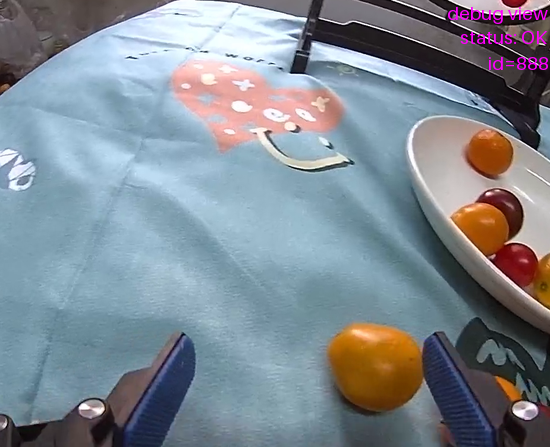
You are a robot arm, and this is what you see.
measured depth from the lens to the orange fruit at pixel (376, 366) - 13 cm
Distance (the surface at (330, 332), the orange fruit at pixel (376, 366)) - 4 cm
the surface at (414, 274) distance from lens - 20 cm
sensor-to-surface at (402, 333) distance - 14 cm
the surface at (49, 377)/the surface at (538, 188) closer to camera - the surface at (49, 377)
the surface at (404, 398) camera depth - 13 cm
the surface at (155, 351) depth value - 14 cm
